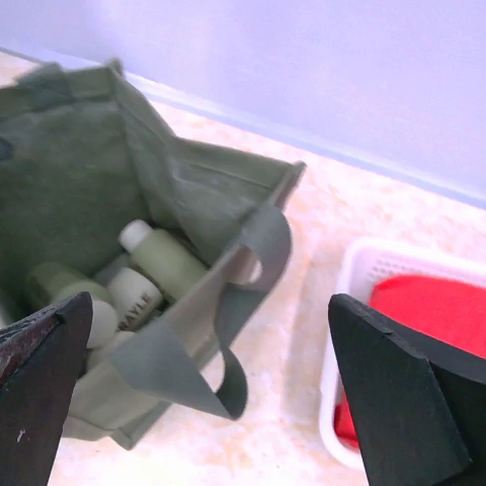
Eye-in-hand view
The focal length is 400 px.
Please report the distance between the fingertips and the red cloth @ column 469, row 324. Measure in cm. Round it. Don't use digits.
Forty-four centimetres
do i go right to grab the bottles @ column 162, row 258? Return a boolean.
False
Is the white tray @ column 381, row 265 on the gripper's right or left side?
Right
